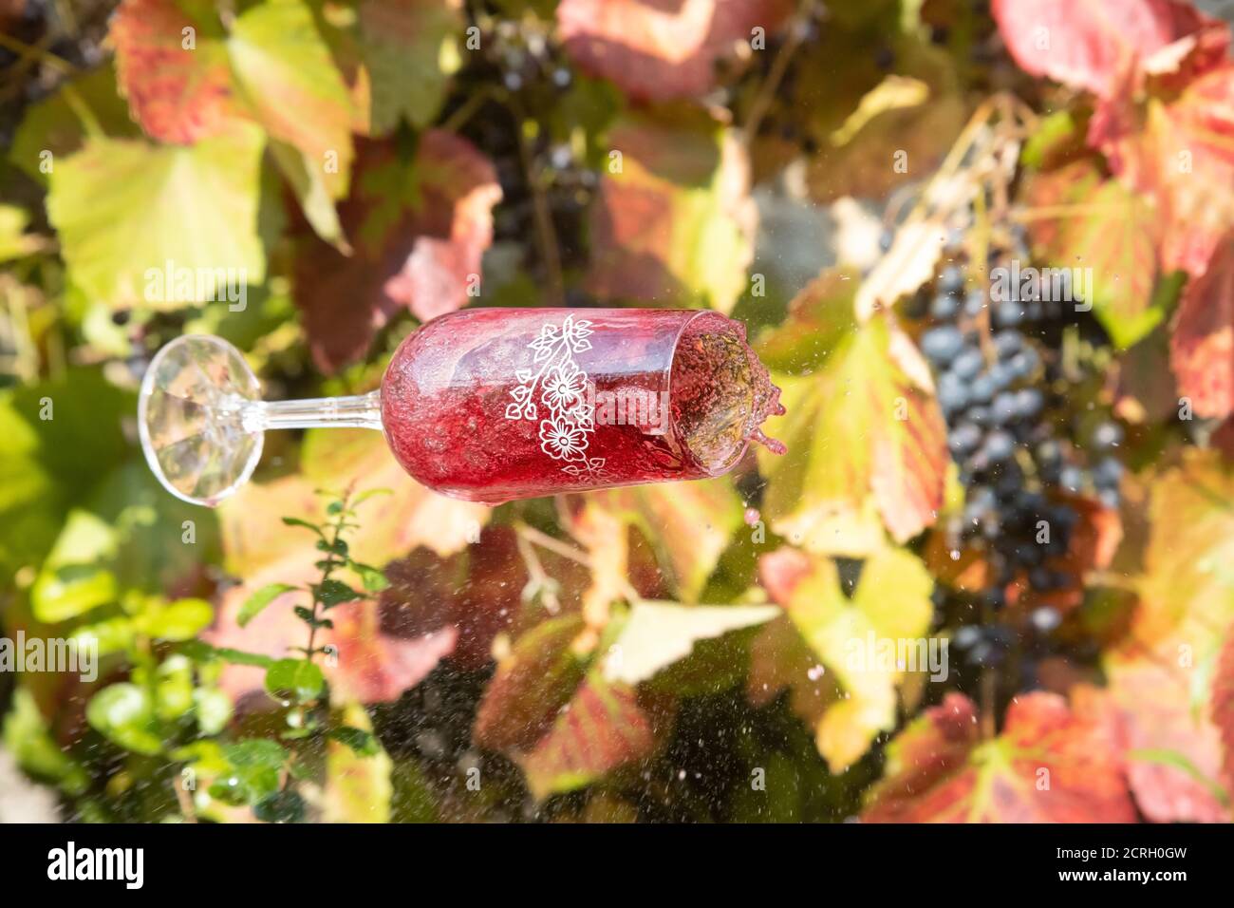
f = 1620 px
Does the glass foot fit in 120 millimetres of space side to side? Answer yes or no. Yes
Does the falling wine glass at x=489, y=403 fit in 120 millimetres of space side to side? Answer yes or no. Yes
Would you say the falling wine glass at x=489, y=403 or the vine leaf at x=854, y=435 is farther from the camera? The vine leaf
